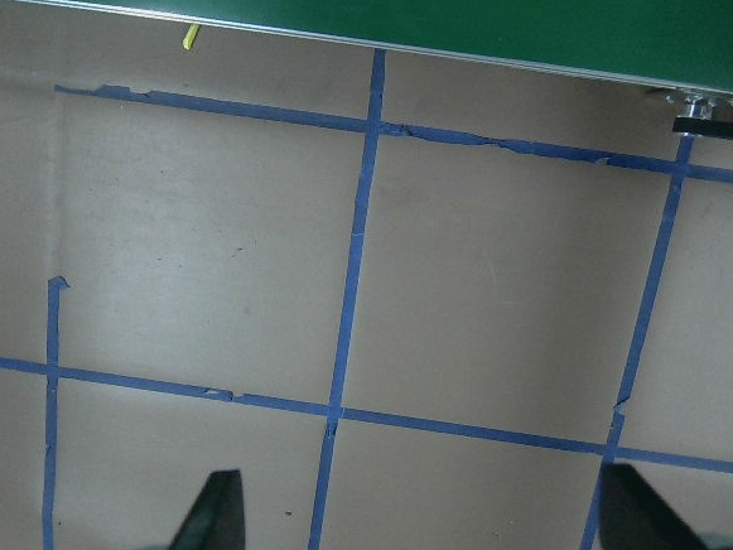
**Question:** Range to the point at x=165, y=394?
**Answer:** approximately 50.7 cm

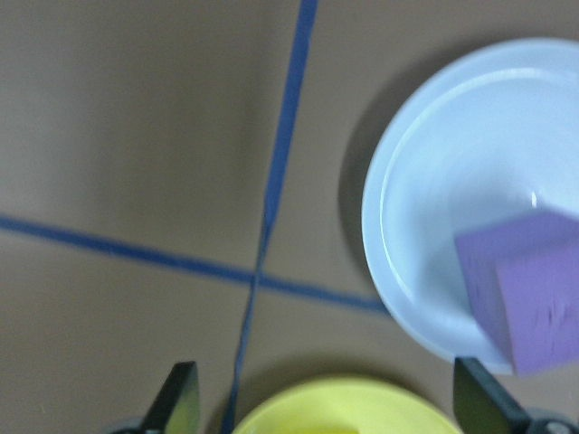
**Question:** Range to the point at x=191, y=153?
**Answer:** approximately 26.9 cm

